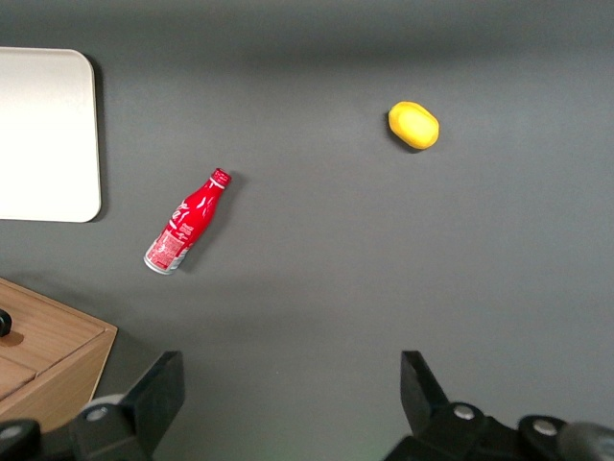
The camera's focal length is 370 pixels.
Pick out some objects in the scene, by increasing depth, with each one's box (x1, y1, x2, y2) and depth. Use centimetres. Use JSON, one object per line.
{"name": "wooden box", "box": [0, 279, 117, 431], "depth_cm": 50.8}
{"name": "yellow lemon", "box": [389, 102, 439, 150], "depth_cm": 53.0}
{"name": "red bottle", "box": [144, 168, 231, 275], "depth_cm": 55.9}
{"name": "white tray", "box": [0, 47, 101, 222], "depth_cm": 60.0}

